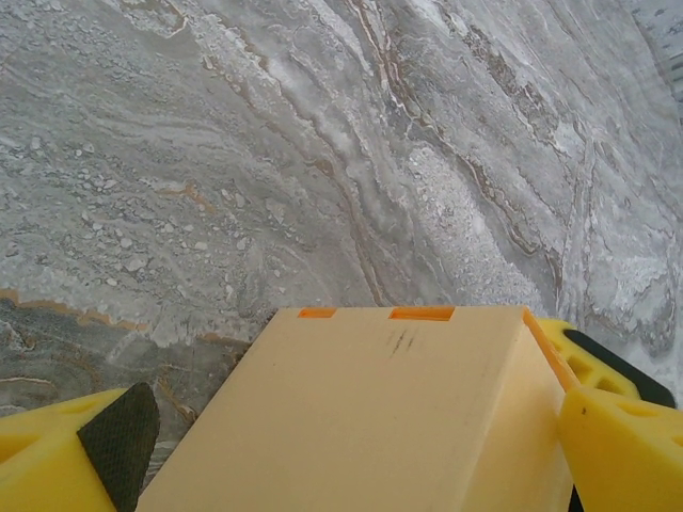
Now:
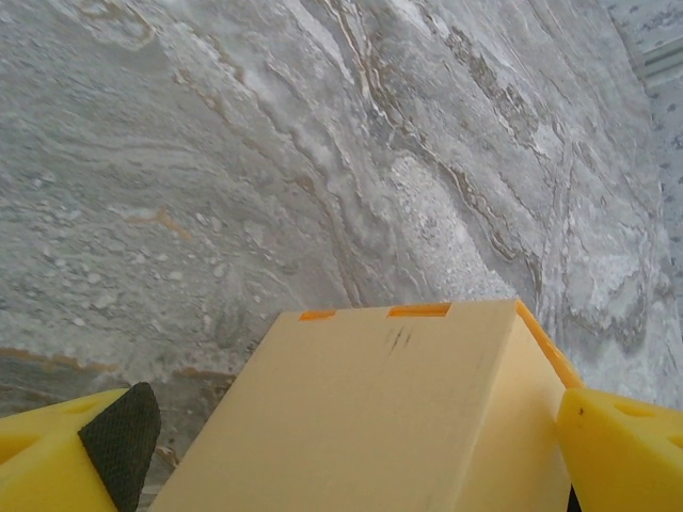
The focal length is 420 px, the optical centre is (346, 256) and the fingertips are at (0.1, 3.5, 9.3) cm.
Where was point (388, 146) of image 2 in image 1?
[406, 136]
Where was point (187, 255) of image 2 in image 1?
[212, 227]
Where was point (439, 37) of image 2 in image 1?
[457, 35]
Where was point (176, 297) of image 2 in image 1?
[201, 265]
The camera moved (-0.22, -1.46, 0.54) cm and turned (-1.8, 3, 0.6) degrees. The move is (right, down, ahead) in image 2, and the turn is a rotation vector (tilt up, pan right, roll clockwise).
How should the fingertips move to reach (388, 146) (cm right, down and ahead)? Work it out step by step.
Match in image 1: (406, 136)
Lens distortion: small
Without the rotation = (406, 136) rotated by (1.8, -3, -0.6) degrees = (383, 122)
Shift in y = 122 − 146 = -24 px
Pixels from centre = 122 − 256 = -134 px
Depth = (focal length × move down − pixels from centre × move ahead) ÷ shift = (420 × (-1.46) − (-134) × 0.54) ÷ (-24) = (-613.2 − (-72.36)) ÷ (-24) = -540.84 ÷ (-24) = 22.5 cm
Right of the camera = (x − centre x) × depth ÷ focal length = (388 − 346) × 22.5 ÷ 420 = 2.2 cm
Down from the camera = (y − centre y) × depth ÷ focal length = (146 − 256) × 22.5 ÷ 420 = -5.9 cm
From the fingertips = (right, down, depth) − fingertips = (2.2, -5.9, 22.5) − (0.1, 3.5, 9.3) = (2.1, -9.4, 13.2) cm
Between the fingers? no
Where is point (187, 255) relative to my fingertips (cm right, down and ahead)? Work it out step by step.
Match in image 1: (212, 227)
Lens distortion: small
Without the rotation = (212, 227) rotated by (1.8, -3, -0.6) degrees = (187, 215)
Shift in y = 215 − 255 = -40 px
Pixels from centre = 215 − 256 = -41 px
Depth = (focal length × move down − pixels from centre × move ahead) ÷ shift = (420 × (-1.46) − (-41) × 0.54) ÷ (-40) = (-613.2 − (-22.14)) ÷ (-40) = -591.06 ÷ (-40) = 14.8 cm
Right of the camera = (x − centre x) × depth ÷ focal length = (187 − 346) × 14.8 ÷ 420 = -5.6 cm
Down from the camera = (y − centre y) × depth ÷ focal length = (255 − 256) × 14.8 ÷ 420 = 0.0 cm
From the fingertips = (right, down, depth) − fingertips = (-5.6, 0.0, 14.8) − (0.1, 3.5, 9.3) = (-5.7, -3.5, 5.5) cm
Between the fingers? no
